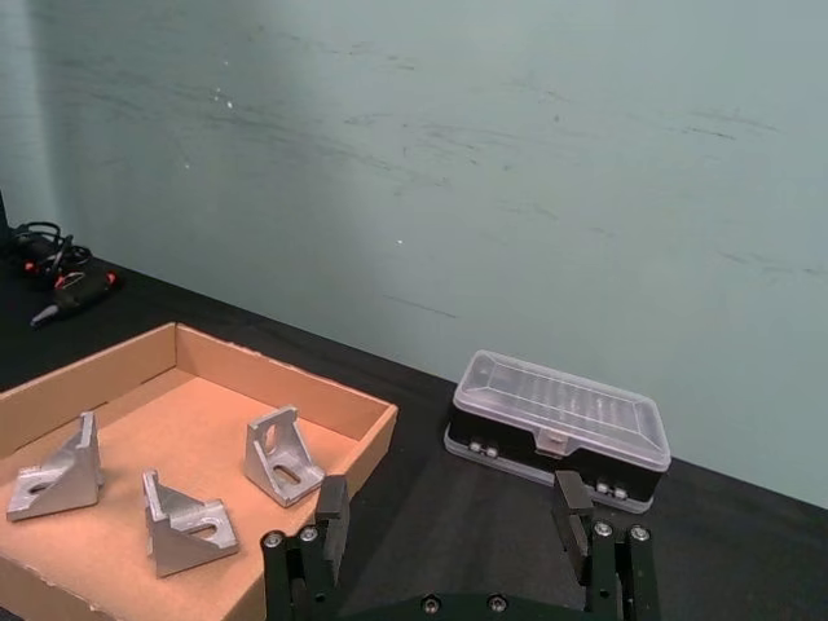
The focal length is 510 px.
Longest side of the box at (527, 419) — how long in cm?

Probably 15.5cm.

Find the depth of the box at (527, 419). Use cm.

Estimated at 36.3cm.

